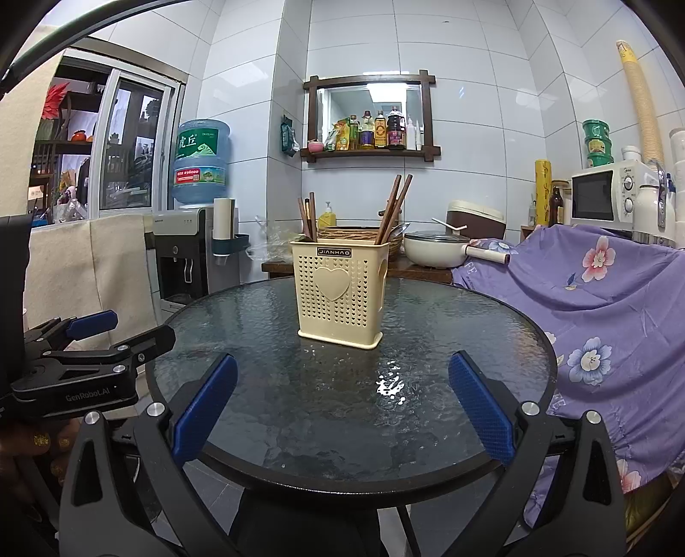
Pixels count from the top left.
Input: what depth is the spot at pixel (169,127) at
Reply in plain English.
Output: 98.5 centimetres.
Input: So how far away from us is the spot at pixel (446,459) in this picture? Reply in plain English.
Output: Roughly 17.7 centimetres from the viewpoint.
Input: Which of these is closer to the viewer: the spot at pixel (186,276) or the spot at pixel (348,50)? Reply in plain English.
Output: The nearer one is the spot at pixel (186,276).
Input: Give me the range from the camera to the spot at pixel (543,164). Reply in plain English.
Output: Close to 95.9 centimetres.
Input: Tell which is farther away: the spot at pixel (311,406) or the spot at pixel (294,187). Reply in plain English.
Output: The spot at pixel (294,187), it's more distant.
